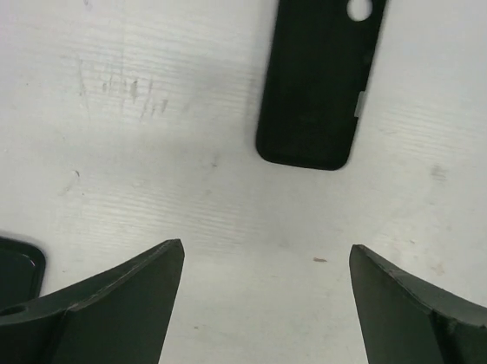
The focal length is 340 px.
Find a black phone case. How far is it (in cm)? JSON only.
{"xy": [317, 87], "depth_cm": 25.3}
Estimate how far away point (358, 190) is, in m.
0.289
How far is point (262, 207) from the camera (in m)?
0.277
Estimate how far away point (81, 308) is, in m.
0.077
